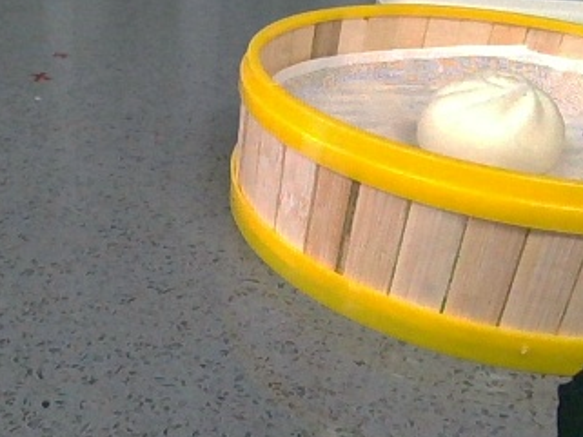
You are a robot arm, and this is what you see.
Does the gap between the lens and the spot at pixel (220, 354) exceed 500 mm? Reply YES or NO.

NO.

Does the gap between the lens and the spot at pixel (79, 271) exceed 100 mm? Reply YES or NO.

YES.

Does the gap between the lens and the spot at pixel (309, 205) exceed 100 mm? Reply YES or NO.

YES.

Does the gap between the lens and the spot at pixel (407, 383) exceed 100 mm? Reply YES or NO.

YES.

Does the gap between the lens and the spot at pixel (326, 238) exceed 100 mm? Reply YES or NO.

YES.

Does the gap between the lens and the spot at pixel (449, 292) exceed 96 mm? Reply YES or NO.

YES.

